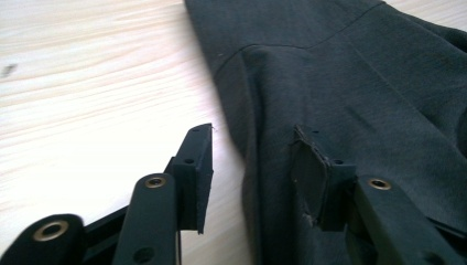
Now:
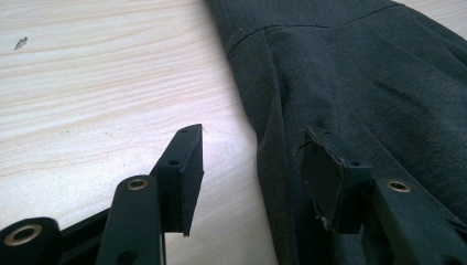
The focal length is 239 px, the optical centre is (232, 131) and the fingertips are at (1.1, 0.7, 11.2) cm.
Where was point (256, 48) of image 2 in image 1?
[235, 73]
